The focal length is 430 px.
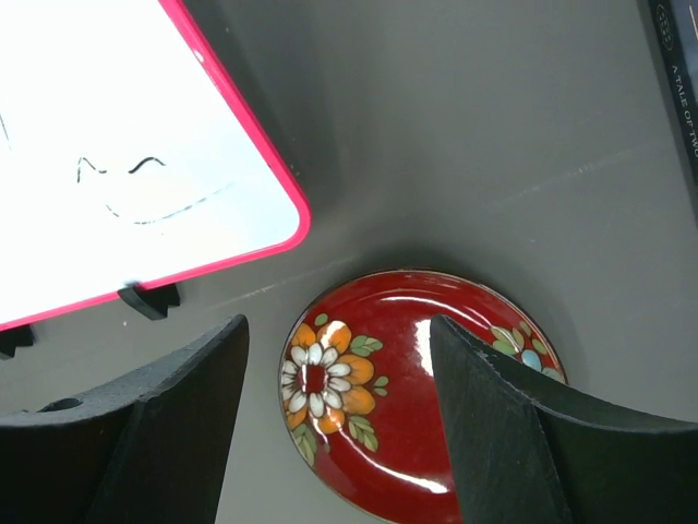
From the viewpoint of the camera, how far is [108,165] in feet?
0.619

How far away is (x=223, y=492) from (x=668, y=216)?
32.7cm

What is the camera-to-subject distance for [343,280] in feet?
0.819

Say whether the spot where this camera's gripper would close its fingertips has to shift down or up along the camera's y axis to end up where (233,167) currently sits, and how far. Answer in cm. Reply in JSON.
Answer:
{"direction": "up", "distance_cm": 6.3}

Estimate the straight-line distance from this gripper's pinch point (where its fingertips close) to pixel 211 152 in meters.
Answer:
0.094

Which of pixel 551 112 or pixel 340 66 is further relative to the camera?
pixel 340 66

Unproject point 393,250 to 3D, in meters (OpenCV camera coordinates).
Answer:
(0.025, -0.008, 0.238)

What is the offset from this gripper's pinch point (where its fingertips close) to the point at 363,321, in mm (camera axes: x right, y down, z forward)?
(12, 11, 87)

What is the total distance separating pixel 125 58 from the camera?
15.3cm

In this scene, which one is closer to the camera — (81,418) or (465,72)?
(81,418)

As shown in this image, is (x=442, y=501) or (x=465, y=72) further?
(x=442, y=501)

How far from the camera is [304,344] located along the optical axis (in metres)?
0.246

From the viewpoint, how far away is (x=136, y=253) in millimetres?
232

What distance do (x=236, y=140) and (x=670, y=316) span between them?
0.725 ft

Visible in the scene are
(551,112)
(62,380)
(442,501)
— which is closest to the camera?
(551,112)

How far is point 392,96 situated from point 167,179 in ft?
0.389

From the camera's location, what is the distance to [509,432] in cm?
7.9

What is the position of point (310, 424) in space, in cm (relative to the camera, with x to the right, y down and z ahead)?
(-2.3, 9.5, 25.6)

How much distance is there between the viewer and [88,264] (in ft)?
0.790

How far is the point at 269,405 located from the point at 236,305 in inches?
2.79

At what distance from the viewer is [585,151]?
0.202 meters

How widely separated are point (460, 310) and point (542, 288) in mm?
46

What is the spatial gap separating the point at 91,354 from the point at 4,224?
0.428 ft

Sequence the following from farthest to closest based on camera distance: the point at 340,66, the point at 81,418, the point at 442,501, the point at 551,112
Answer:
the point at 442,501 > the point at 340,66 > the point at 551,112 > the point at 81,418

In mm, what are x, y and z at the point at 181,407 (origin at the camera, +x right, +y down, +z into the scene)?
(-34, 29, 87)

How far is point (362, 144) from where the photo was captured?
9.05 inches

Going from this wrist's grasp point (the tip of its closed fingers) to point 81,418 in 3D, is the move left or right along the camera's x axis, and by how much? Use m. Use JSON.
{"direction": "left", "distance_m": 0.035}
